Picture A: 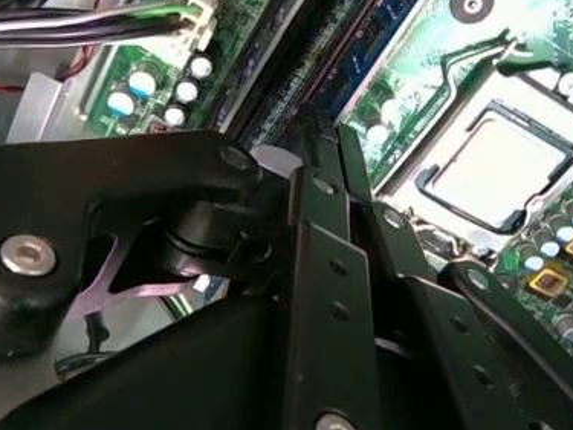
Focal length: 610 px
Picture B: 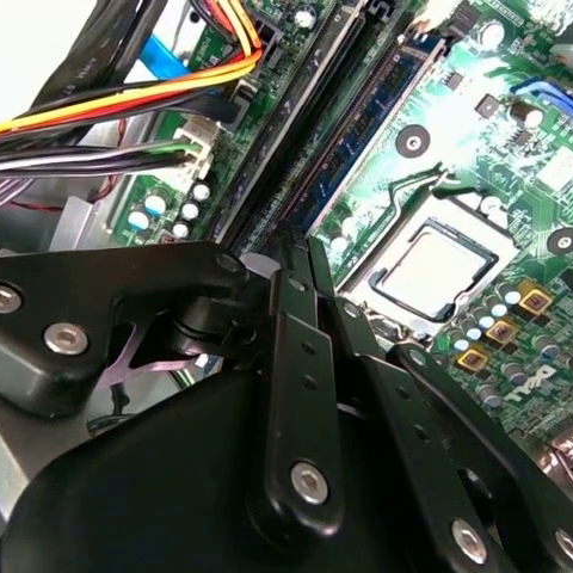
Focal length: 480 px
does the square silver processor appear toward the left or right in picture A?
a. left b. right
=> b. right
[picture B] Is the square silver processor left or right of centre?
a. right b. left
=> a. right
